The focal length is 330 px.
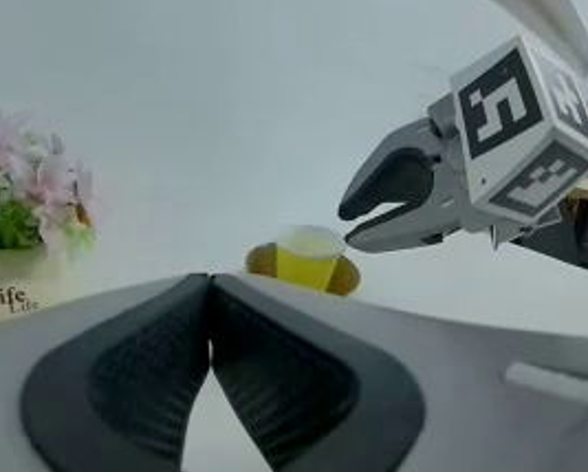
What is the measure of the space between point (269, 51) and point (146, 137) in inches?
8.74

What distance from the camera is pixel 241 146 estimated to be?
46.5 centimetres

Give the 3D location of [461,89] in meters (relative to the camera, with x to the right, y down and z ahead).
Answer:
(0.114, -0.087, 0.202)

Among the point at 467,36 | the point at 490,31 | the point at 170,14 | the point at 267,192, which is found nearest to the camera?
the point at 170,14

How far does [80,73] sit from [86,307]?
1.097 ft

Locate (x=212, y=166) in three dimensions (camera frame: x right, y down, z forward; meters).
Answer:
(-0.111, -0.093, 0.448)

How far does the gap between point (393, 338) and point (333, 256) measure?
0.912 feet

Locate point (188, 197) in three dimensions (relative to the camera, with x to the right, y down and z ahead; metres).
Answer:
(-0.143, -0.048, 0.444)

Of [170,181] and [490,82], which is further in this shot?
[170,181]

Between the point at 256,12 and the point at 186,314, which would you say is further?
the point at 256,12

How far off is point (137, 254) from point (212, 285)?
0.368m

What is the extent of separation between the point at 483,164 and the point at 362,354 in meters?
0.153

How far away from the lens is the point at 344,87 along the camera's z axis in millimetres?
552

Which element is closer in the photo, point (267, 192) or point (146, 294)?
point (146, 294)

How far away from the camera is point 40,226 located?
21.4 centimetres

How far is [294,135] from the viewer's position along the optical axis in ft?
1.701

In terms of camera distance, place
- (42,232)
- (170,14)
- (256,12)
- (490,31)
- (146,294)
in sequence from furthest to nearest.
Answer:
(490,31)
(256,12)
(170,14)
(42,232)
(146,294)

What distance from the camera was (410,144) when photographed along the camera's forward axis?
26.9 centimetres

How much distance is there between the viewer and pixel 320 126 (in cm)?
54.8

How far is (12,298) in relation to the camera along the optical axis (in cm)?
24.1

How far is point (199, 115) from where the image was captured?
0.404 metres

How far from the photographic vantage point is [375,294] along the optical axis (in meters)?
0.460

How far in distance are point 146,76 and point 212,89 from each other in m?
0.094
